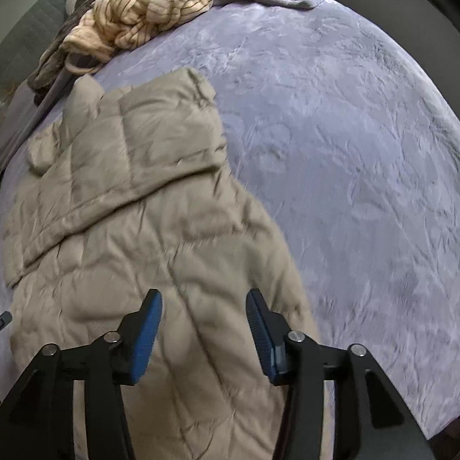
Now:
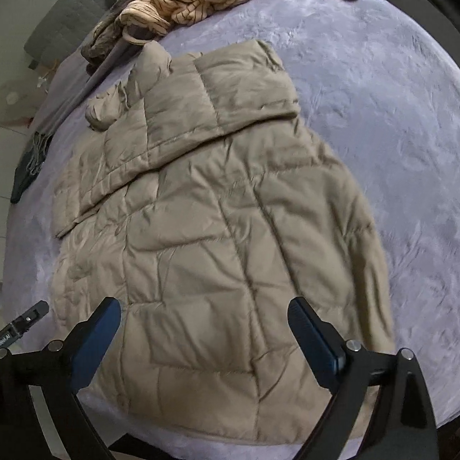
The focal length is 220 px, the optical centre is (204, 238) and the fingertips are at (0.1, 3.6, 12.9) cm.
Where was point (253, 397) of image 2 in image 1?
[188, 458]
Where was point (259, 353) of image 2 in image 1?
[186, 424]
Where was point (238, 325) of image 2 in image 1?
[164, 398]
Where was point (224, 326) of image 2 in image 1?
[152, 399]
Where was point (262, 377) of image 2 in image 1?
[192, 444]
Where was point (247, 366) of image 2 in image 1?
[178, 433]
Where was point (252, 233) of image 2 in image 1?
[167, 313]
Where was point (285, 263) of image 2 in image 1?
[202, 345]
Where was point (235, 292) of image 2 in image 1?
[156, 371]
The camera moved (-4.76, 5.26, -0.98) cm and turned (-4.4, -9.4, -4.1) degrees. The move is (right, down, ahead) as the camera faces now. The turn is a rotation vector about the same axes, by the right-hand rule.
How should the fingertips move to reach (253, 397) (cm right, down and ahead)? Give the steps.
Same point in image 1: (188, 458)
Lens distortion: too large to triangulate
Estimated depth ≈ 14.5 cm
Right of the camera ≈ 4.2 cm
Down from the camera ≈ 13.3 cm
From the fingertips = (right, down, depth) - fingertips = (4.2, 13.3, 14.5) - (0.1, 3.6, 12.9) = (4.1, 9.7, 1.6) cm
Between the fingers? no
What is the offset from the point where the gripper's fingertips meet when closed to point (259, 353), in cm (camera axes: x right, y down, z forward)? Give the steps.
Same point in image 1: (186, 424)
Lens distortion: too large to triangulate
Estimated depth ≈ 15.8 cm
Right of the camera ≈ 4.5 cm
Down from the camera ≈ 9.4 cm
From the fingertips = (right, down, depth) - fingertips = (4.5, 9.4, 15.8) - (0.1, 3.6, 12.9) = (4.4, 5.8, 2.9) cm
Between the fingers? no
